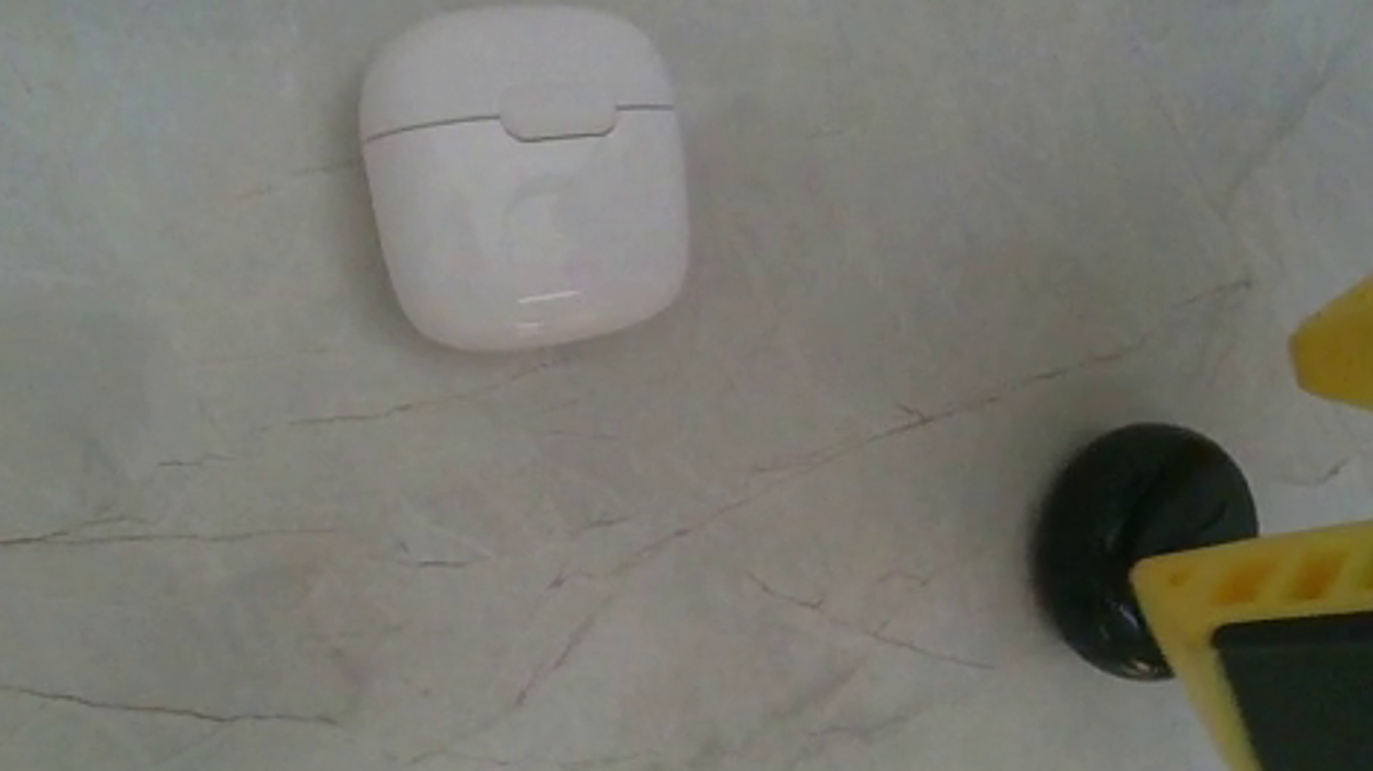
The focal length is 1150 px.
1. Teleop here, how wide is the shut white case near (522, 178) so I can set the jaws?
Something like 4.4 cm.
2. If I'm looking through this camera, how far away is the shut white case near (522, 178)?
Depth: 14.6 cm.
